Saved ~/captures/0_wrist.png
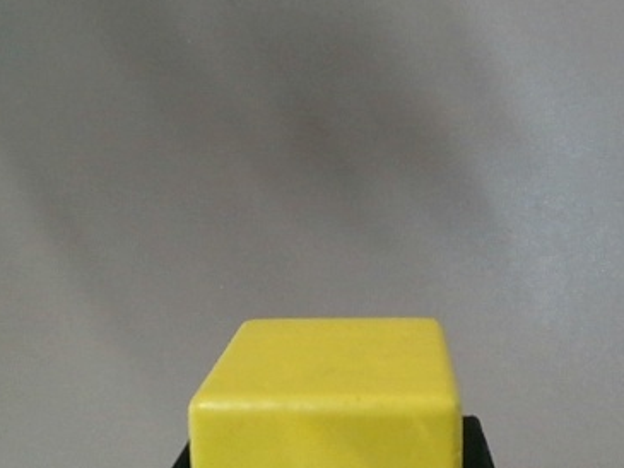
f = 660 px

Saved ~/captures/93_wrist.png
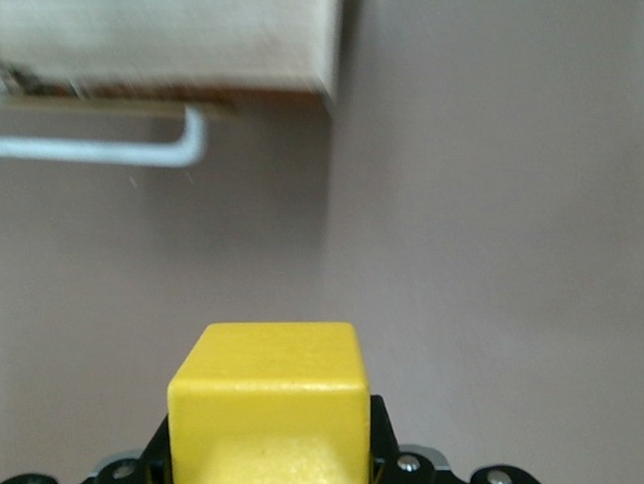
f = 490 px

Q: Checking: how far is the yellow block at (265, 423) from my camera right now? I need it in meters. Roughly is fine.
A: 0.13
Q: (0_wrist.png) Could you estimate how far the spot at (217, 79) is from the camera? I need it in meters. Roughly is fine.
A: 0.39
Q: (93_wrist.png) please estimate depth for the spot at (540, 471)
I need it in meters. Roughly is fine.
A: 0.43
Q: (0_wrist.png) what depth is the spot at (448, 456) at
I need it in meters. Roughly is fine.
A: 0.12
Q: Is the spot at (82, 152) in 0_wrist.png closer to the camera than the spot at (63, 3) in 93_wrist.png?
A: No.
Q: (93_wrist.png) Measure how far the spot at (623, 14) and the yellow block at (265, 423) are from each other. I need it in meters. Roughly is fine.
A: 0.45
